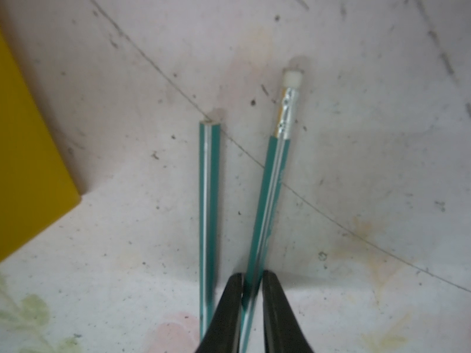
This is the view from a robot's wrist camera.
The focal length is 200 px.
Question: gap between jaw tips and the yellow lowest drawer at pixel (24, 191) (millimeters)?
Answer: About 90 mm straight-line.

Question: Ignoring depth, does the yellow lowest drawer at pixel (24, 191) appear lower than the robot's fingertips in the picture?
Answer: No.

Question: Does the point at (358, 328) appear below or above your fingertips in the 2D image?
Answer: In the 2D image, the point at (358, 328) is below the fingertips.

